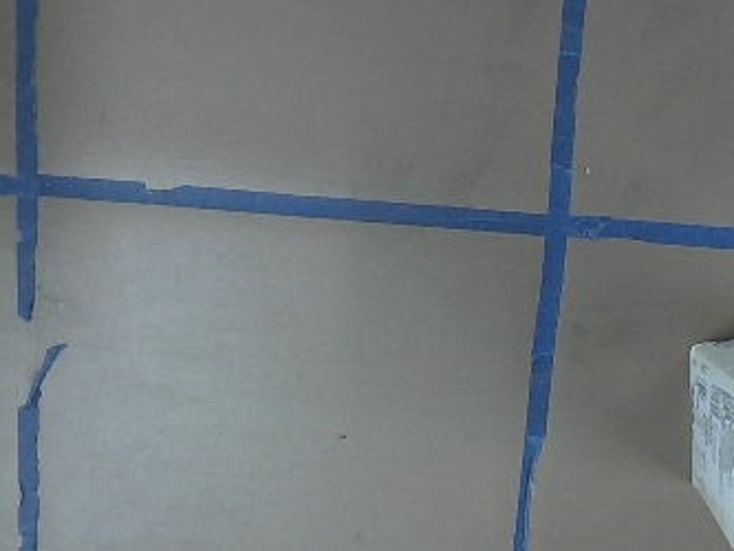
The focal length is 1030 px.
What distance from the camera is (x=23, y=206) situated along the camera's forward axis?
498 millimetres

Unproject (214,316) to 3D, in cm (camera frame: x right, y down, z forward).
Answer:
(-7.1, 2.0, 49.3)

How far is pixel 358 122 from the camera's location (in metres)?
0.47

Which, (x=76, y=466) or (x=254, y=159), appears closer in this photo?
(x=254, y=159)

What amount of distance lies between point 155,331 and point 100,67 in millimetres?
122

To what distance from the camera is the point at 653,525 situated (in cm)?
48.0

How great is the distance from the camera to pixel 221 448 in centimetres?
50.2

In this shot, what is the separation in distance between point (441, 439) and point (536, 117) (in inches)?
6.19

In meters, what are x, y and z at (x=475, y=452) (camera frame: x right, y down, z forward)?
(0.051, 0.085, 0.486)

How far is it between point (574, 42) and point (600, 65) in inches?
0.60

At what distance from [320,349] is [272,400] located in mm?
35

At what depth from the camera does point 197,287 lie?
49.3cm

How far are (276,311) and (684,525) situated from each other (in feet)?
0.73

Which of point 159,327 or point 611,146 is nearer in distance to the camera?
point 611,146

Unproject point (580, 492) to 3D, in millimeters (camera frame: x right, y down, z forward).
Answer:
(103, 105, 482)

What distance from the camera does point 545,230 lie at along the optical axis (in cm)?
46.8

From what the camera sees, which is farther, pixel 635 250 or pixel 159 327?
pixel 159 327

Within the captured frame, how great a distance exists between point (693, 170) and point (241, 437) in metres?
0.25

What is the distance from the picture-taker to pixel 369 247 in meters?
0.48

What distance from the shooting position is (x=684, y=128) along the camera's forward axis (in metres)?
0.45

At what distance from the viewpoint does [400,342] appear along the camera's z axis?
1.587 ft
